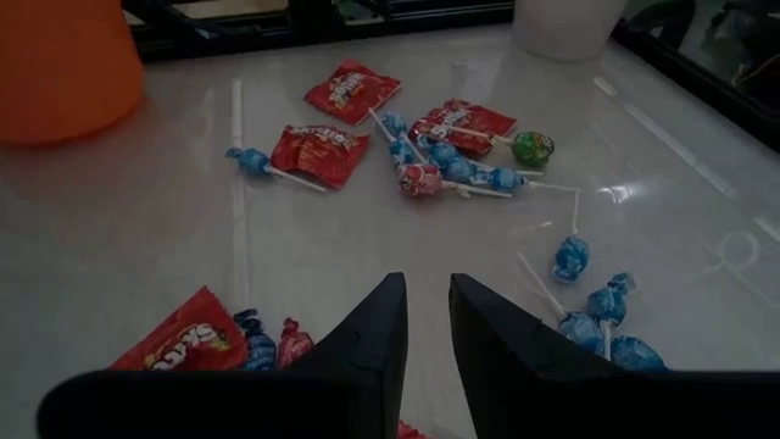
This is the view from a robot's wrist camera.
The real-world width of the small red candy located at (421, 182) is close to 3 centimetres.
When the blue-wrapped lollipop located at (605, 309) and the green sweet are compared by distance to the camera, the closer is the blue-wrapped lollipop.
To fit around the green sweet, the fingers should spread 3 centimetres.
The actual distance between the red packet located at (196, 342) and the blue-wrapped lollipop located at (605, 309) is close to 23 centimetres.
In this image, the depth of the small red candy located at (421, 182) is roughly 29 centimetres.
